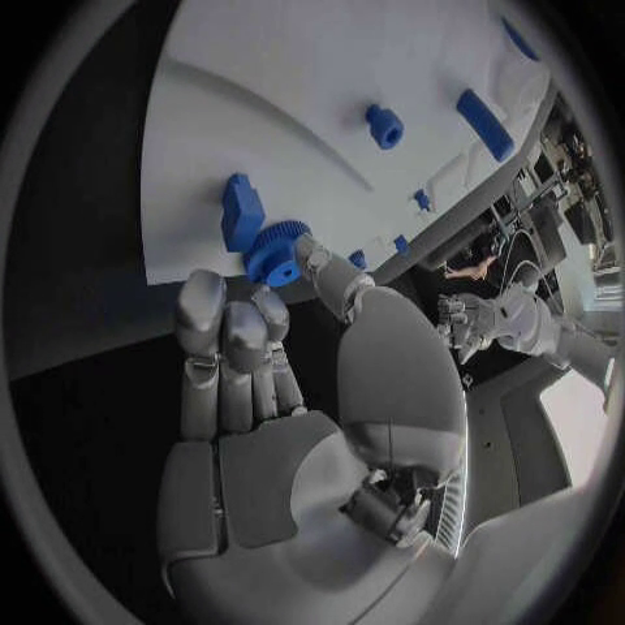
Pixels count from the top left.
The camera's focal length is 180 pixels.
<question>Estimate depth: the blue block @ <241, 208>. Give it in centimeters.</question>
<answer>6.4 centimeters.</answer>
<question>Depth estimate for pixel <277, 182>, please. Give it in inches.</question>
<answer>3.5 inches.</answer>
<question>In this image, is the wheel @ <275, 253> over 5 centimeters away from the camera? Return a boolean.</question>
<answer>True</answer>
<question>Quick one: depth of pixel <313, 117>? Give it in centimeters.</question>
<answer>6.4 centimeters.</answer>
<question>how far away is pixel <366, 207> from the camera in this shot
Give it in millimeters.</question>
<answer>151 millimeters.</answer>
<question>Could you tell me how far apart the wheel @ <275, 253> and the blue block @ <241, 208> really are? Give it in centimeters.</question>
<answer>5.9 centimeters.</answer>
